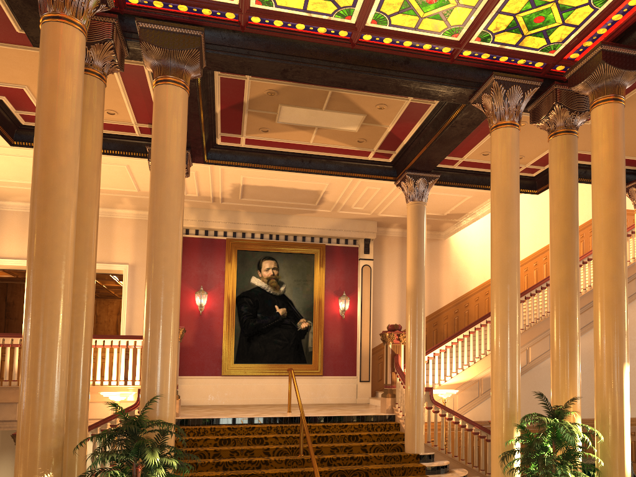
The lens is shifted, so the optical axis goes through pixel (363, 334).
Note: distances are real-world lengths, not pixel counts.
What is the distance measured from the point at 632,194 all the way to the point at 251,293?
8.77m

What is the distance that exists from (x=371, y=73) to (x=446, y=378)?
6.33m

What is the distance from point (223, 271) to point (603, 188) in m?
9.77

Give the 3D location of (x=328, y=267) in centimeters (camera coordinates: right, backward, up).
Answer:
(-86, -1425, 178)

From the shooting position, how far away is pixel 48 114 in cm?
455

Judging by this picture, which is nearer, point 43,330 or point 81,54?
point 43,330

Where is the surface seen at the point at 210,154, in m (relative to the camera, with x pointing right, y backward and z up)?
(-2.60, -9.23, 3.08)

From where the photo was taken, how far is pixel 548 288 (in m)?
11.8

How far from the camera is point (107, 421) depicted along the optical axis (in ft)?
27.1

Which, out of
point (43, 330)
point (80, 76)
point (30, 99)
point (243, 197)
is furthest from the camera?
point (243, 197)

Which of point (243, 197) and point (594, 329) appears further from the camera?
point (243, 197)

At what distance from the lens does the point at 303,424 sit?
871cm

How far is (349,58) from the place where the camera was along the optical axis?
6.37m

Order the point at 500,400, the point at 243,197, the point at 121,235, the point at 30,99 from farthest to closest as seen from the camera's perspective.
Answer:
the point at 121,235 > the point at 243,197 > the point at 30,99 > the point at 500,400

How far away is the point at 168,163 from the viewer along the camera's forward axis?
557cm

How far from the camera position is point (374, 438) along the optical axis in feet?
31.9

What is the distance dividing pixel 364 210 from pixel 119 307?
32.0 feet

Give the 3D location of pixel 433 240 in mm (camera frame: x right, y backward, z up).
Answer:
(2021, -15287, 2662)

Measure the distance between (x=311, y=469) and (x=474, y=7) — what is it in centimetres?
664

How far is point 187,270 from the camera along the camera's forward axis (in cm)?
1337

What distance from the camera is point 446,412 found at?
9652 millimetres

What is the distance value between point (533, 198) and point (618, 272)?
36.5 ft

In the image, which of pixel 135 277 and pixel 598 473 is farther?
pixel 135 277
